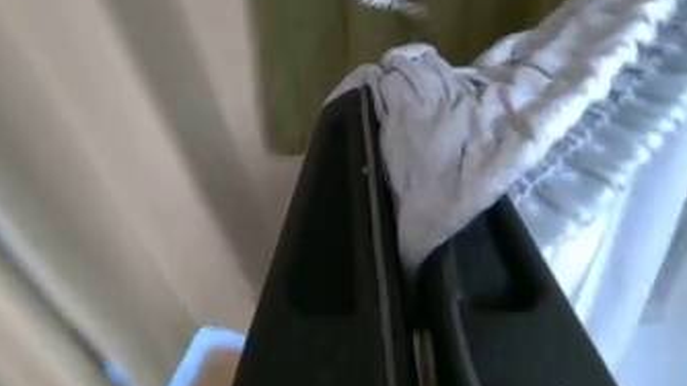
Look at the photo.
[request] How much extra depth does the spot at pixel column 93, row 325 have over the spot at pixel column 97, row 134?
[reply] 6.3 inches
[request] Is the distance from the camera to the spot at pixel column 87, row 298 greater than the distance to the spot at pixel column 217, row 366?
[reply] no
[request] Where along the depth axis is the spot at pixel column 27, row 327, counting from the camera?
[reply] 27.2 inches
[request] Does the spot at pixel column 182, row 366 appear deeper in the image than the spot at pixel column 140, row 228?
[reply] yes
